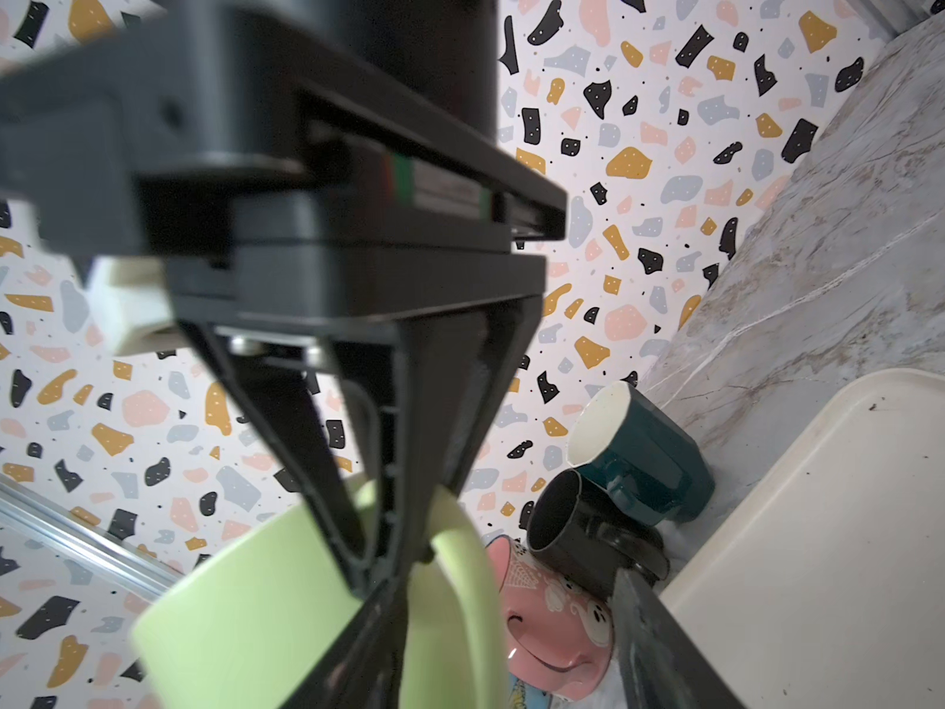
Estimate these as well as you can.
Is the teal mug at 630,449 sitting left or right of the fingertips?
Right
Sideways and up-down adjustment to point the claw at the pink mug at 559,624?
4.2 cm to the right and 22.9 cm down
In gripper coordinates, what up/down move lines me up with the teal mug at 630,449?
10.3 cm down
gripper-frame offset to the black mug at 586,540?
6.6 cm to the right, 17.5 cm down and 17.5 cm forward
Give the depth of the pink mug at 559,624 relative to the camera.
32.5 cm
